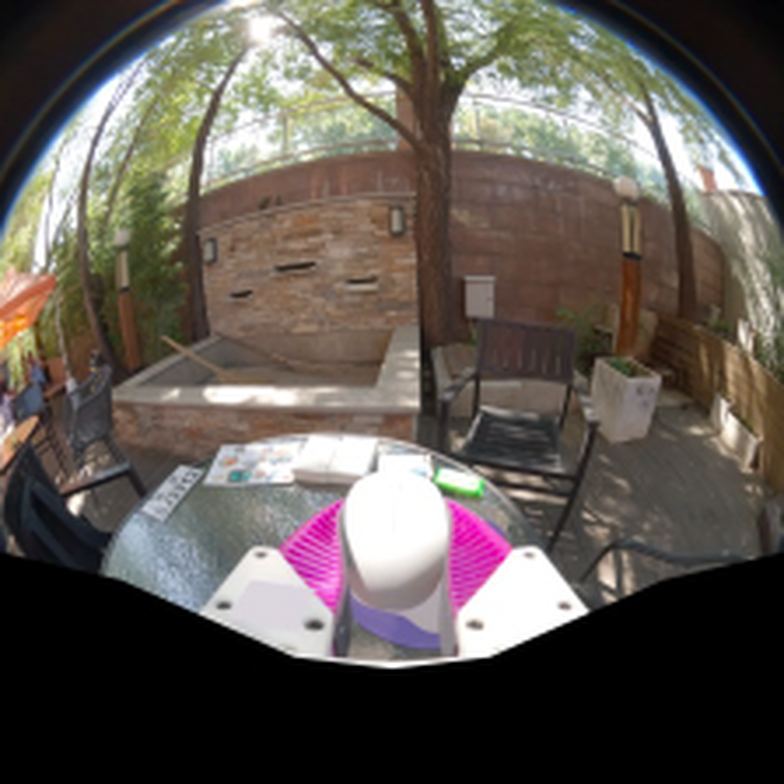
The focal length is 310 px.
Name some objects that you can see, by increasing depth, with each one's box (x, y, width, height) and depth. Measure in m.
1. green box: [434, 469, 52, 28]; 0.537 m
2. white book: [294, 434, 84, 49]; 0.597 m
3. black patio chair: [438, 322, 160, 231]; 1.185 m
4. white planter: [592, 357, 70, 84]; 1.648 m
5. wooden lamp post: [612, 175, 28, 182]; 1.871 m
6. wall lamp: [388, 206, 18, 32]; 2.624 m
7. tree: [182, 49, 66, 294]; 2.918 m
8. gray electrical box: [466, 276, 31, 42]; 2.999 m

